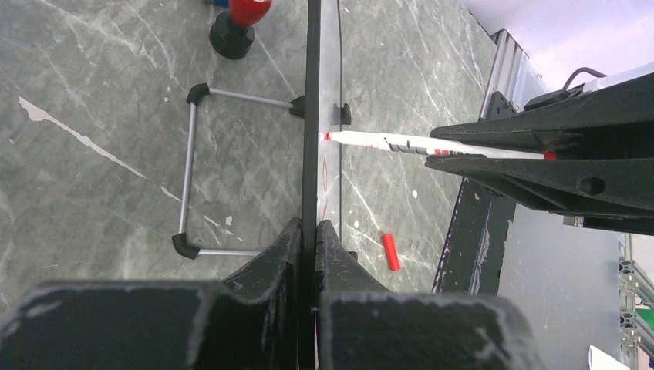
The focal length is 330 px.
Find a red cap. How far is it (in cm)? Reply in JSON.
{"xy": [387, 238], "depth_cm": 38.1}
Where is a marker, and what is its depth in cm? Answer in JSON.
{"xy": [421, 146], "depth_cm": 18.7}
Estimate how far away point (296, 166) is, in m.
0.35
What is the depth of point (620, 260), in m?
0.73
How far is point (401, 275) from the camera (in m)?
0.39
